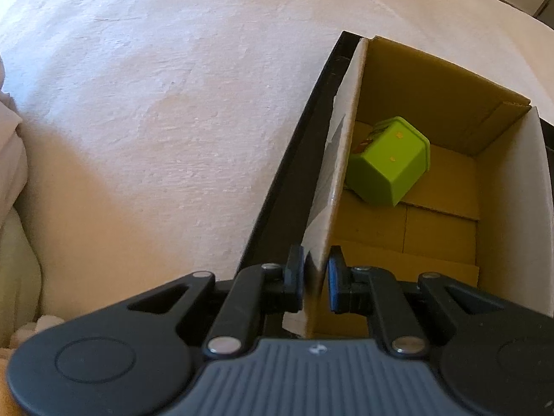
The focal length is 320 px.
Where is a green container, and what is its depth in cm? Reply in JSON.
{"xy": [388, 161], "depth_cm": 20.4}
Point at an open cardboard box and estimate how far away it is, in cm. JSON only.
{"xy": [515, 212], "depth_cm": 19.8}
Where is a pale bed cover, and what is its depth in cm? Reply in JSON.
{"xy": [173, 85], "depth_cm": 26.8}
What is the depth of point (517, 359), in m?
0.05
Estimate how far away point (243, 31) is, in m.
0.31
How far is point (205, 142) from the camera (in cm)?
24.8
